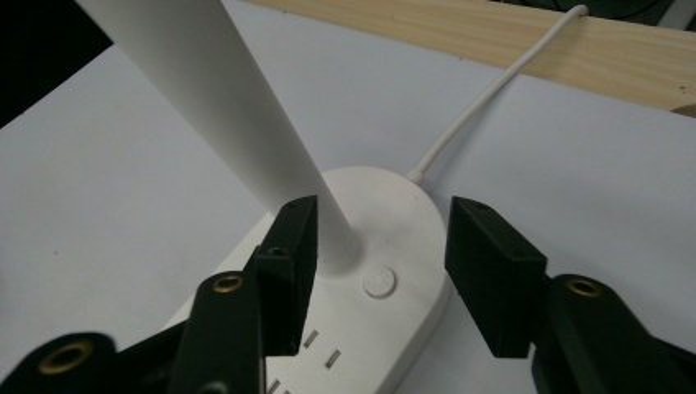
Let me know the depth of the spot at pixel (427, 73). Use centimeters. 25.5 centimeters
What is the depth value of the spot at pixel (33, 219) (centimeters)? 29.9 centimeters
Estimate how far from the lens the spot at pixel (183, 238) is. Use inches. 9.4 inches
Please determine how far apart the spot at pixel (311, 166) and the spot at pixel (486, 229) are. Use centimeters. 4.6 centimeters
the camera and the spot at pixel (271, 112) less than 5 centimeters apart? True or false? false
